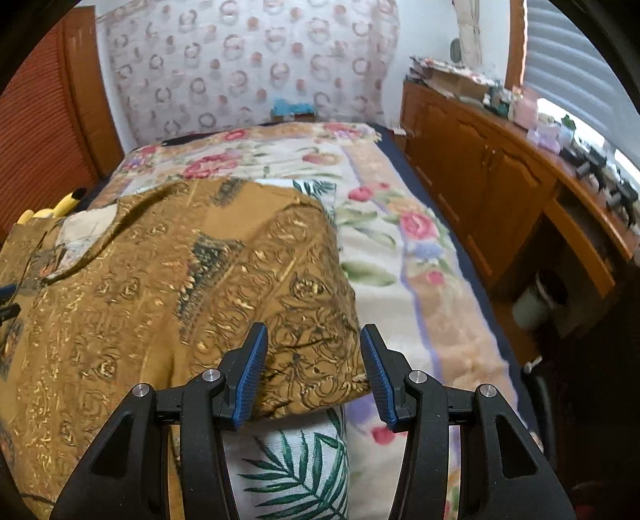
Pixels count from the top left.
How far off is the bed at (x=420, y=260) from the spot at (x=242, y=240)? 0.450 m
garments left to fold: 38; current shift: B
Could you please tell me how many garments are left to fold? 38 garments
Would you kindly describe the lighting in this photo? The room is lit well enough to see clearly, with brighter light near the window blinds and darker areas at the lower right.
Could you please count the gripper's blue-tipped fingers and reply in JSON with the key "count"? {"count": 2}
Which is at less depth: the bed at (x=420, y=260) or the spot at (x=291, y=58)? The bed at (x=420, y=260)
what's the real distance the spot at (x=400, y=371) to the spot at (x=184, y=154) 1.308 m
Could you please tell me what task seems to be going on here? The gripper seems to be handling or folding a patterned garment laid on a bed.
